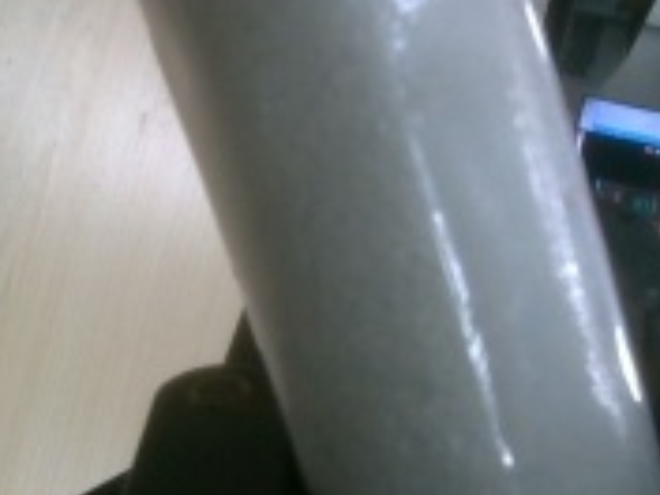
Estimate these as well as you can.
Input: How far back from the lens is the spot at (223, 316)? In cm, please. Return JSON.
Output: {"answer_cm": 59.8}
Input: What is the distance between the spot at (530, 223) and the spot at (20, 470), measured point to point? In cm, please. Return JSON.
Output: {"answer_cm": 36.5}
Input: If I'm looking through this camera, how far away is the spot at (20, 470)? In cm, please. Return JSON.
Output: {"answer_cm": 37.8}
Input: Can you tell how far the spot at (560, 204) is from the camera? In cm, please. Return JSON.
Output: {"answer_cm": 6.4}
